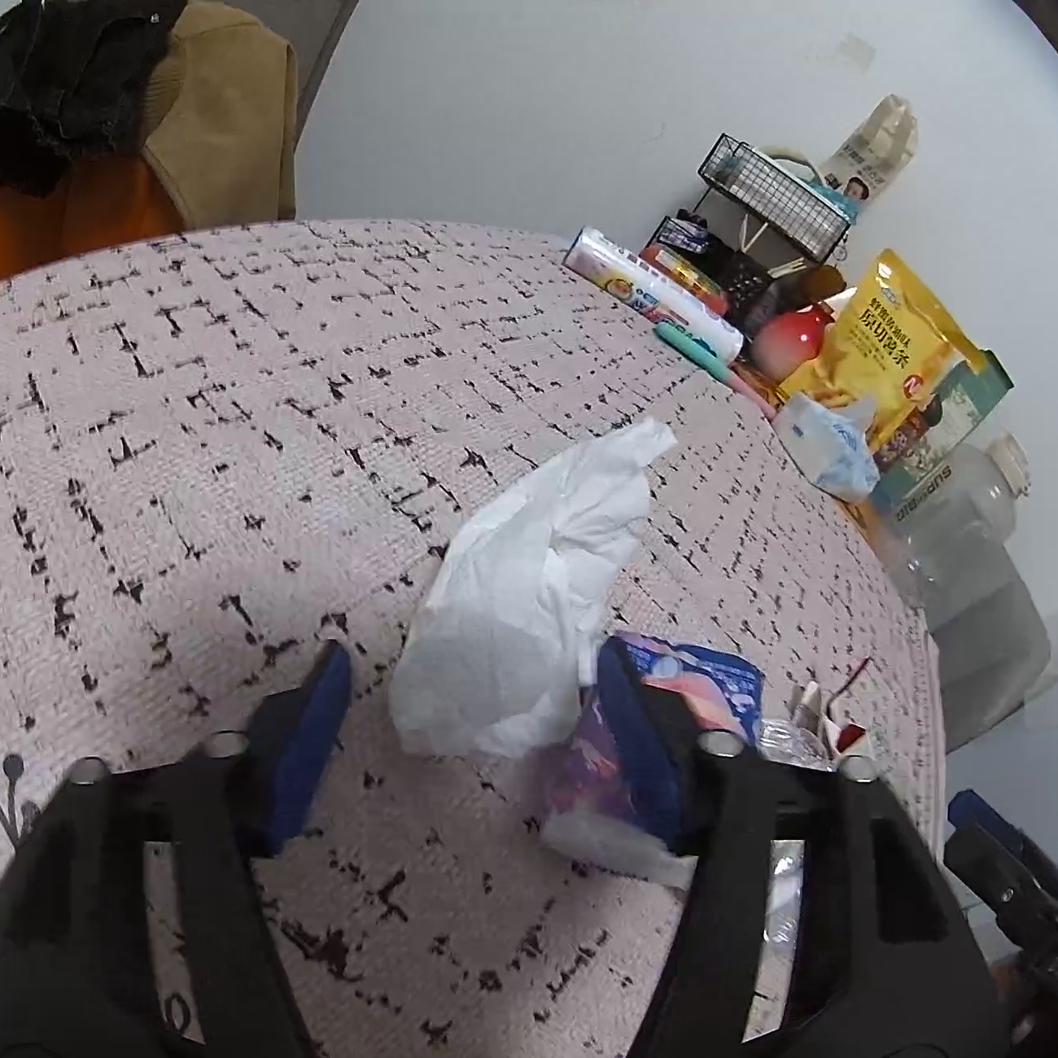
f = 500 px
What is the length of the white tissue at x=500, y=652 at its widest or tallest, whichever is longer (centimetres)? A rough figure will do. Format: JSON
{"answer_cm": 9}
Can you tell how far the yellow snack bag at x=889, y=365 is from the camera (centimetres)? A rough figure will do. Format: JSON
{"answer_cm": 46}
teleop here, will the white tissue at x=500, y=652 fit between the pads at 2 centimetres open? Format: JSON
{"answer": false}
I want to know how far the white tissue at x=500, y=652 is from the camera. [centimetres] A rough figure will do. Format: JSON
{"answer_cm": 12}
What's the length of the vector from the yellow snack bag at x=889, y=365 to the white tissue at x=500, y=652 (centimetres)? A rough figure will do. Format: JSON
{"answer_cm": 69}
